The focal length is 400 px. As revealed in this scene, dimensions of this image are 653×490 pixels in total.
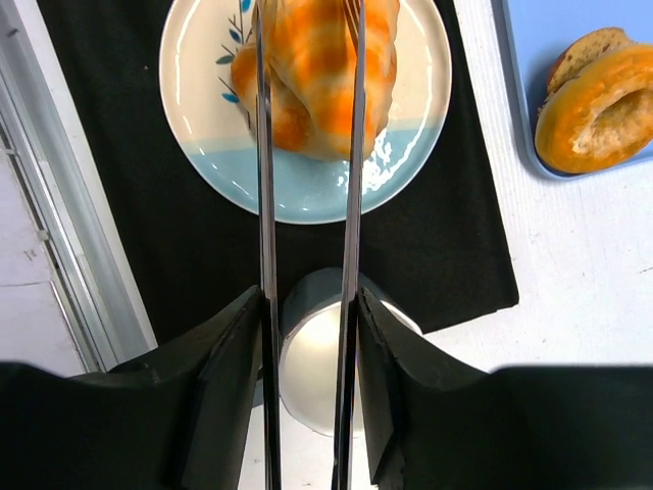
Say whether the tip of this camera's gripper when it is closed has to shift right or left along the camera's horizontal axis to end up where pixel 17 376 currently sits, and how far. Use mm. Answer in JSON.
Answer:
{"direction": "left", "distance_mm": 21}

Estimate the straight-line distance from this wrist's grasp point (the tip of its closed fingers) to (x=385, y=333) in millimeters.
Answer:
55

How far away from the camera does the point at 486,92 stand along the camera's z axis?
0.319 meters

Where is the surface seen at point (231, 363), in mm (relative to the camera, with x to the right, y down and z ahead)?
(-23, 27, 95)

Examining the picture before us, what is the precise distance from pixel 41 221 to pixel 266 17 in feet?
0.742

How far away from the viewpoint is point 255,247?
1.010 feet

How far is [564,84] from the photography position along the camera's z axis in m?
0.285

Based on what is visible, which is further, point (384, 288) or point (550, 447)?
point (384, 288)

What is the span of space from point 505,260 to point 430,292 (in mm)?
67

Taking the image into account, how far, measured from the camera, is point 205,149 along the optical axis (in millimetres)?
291

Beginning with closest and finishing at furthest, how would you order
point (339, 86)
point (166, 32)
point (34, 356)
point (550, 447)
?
point (550, 447), point (339, 86), point (166, 32), point (34, 356)

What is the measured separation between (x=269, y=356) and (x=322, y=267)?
174 millimetres

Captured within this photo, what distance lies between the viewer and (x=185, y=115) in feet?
0.939

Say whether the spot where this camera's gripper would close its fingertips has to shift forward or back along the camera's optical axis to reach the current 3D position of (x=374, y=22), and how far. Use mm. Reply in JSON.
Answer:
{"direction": "forward", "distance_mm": 61}

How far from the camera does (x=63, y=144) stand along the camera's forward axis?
0.961 feet

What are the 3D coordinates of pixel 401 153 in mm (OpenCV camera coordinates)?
(56, -74, 302)

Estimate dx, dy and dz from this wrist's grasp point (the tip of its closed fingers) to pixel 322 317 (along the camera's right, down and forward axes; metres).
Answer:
(0.004, 0.018, 0.060)

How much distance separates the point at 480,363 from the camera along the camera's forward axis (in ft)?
1.156

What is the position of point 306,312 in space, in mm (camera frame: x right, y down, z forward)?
(-11, 32, 211)

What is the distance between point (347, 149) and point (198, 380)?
0.547 feet

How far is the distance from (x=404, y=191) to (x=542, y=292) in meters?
0.160

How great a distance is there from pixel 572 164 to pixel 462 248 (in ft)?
0.343

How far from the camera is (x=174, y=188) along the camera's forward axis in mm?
297

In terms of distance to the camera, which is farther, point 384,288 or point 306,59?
point 384,288

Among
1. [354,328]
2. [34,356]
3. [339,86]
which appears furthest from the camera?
[34,356]

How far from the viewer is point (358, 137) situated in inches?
6.04

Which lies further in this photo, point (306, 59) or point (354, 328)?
point (306, 59)
